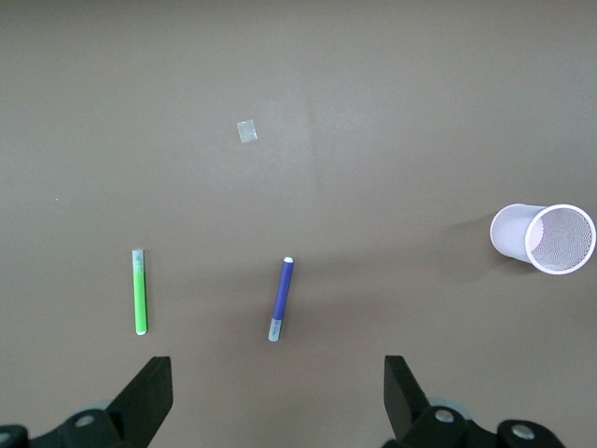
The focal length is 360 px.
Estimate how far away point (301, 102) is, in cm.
50.7
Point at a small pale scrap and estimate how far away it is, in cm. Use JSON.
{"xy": [247, 131], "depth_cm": 51.2}
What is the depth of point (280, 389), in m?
0.564
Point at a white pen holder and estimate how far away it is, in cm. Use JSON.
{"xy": [543, 238], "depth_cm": 50.5}
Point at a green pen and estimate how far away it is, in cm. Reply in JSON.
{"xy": [141, 292], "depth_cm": 53.5}
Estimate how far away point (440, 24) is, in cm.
49.3
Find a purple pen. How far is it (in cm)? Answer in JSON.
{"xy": [281, 299], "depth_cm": 53.7}
